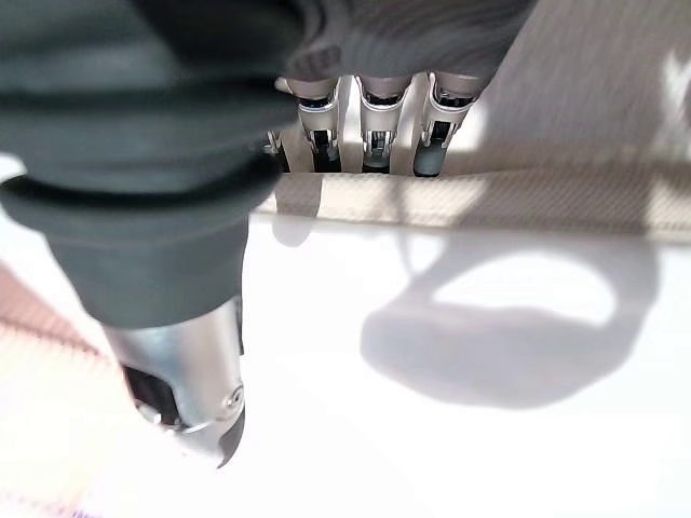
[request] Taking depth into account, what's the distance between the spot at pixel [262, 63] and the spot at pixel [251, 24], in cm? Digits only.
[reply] 0.7
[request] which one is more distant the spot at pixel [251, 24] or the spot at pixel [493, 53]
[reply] spot at pixel [493, 53]
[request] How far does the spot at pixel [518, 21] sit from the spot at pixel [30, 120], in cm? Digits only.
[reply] 9.5
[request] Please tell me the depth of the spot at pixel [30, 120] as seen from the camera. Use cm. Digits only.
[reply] 5.0
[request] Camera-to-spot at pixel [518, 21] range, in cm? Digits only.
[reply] 7.5
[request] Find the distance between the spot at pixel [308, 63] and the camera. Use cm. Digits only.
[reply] 8.1
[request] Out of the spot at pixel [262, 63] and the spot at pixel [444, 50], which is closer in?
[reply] spot at pixel [262, 63]
